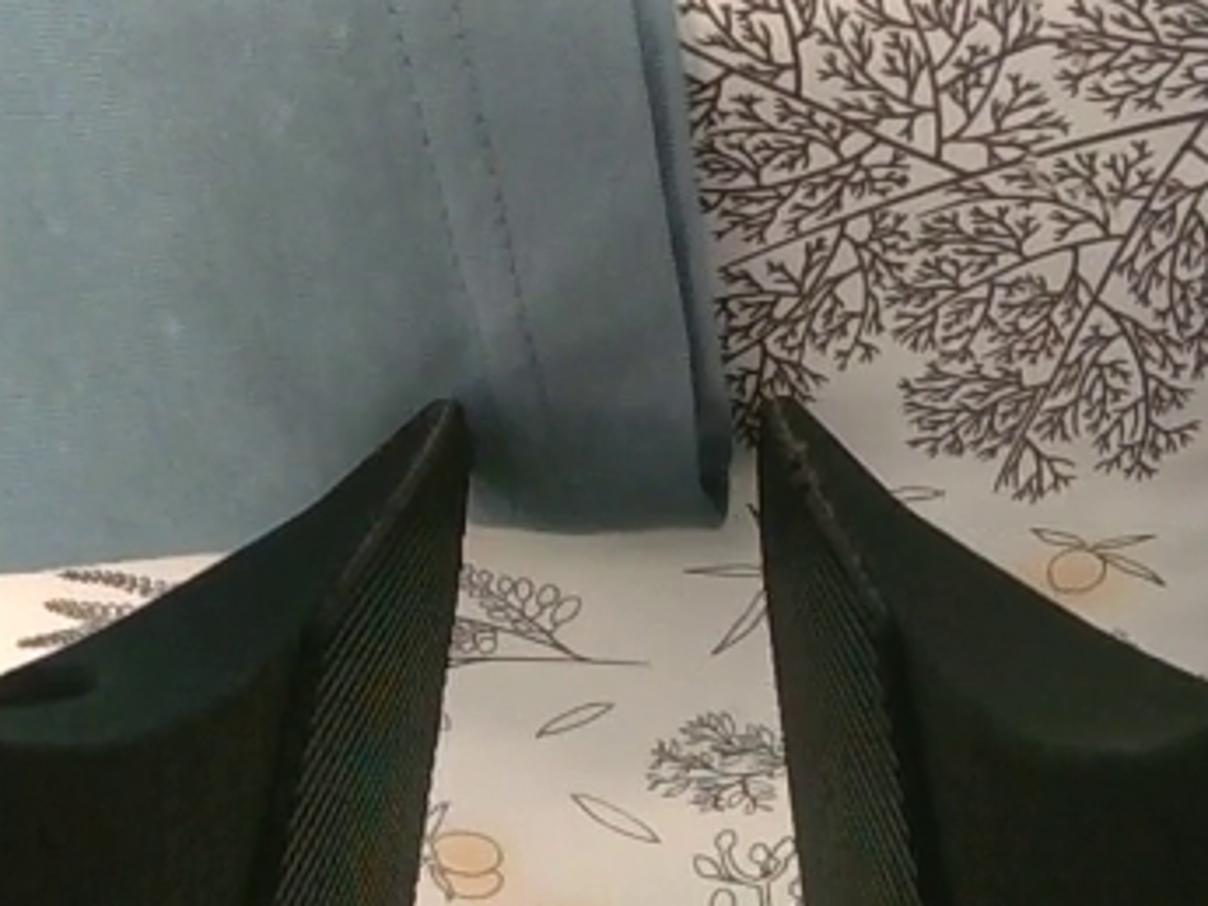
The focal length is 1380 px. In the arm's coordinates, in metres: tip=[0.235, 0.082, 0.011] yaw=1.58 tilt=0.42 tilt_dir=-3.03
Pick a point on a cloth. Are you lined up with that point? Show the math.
Cloth: at (78, 71)
Going straight down, the gripper lands at: (609, 418)
Gap right in the picture ≈ -0.052 m
Gap up in the picture ≈ 0.039 m
Picture right, in the arm's axes = (cos(yaw), sin(yaw)) = (cos(1.58), sin(1.58)) = (-0.009, 1.000)
Picture up, in the arm's axes = (-sin(yaw), cos(yaw)) = (-1.000, -0.009)
Move = gap right × picture right + gap up × picture up = -0.052 × (-0.009, 1.000) + 0.039 × (-1.000, -0.009) = (-0.039, -0.052) m
Goal = tip + move = (0.235, 0.082) + (-0.039, -0.052) = (0.196, 0.030) m
Length of the move = √((-0.039)² + (-0.052)²) = 0.065 m
Lined up (within 0.02 m)? 0.065 ≥ 0.02, so no
